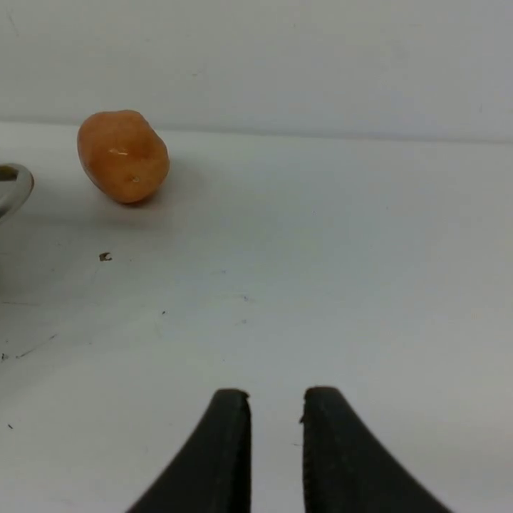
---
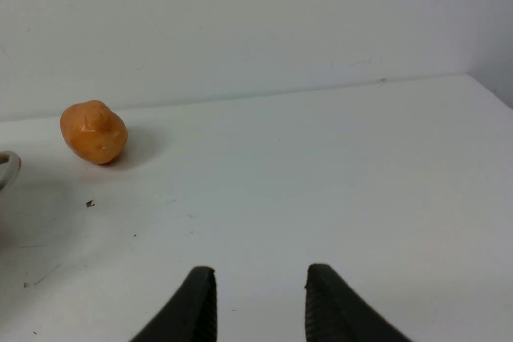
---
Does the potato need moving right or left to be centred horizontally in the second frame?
Right.
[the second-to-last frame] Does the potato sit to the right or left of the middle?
Left.
